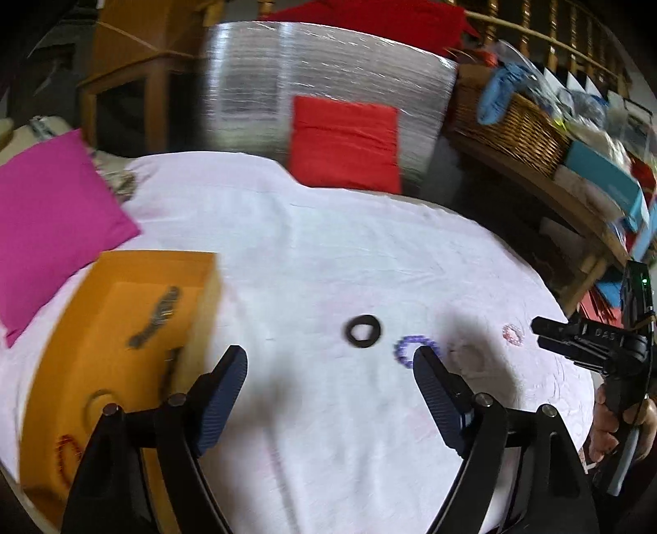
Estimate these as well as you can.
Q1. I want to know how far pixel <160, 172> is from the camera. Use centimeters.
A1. 48 cm

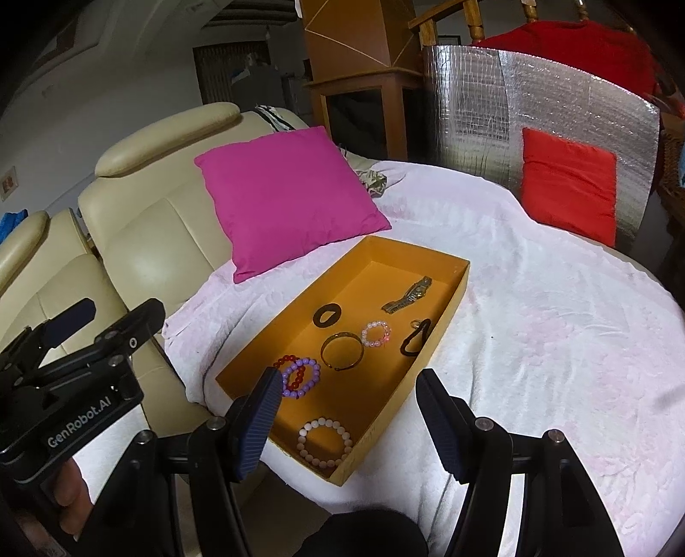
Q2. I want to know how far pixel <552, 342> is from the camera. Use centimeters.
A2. 30 cm

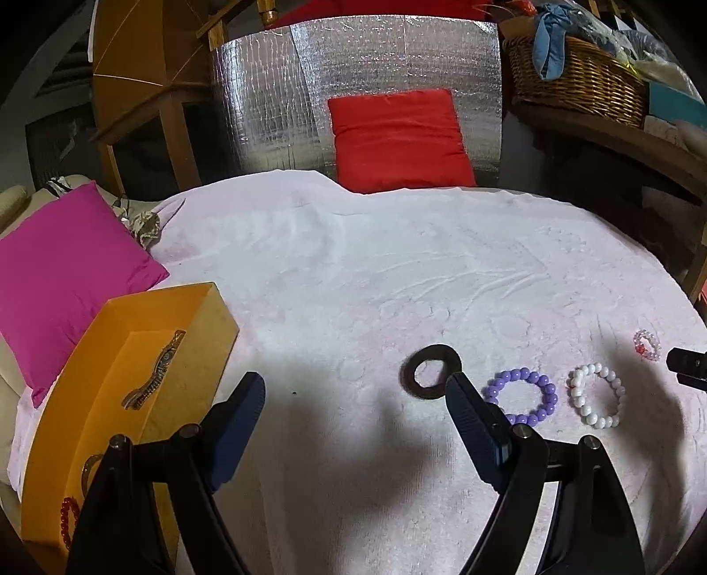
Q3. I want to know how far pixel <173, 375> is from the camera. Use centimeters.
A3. 16 cm

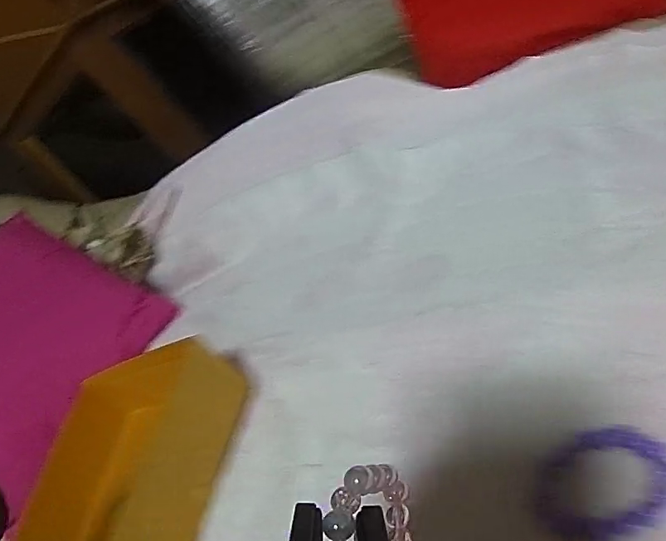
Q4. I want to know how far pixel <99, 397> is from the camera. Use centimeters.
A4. 46 cm

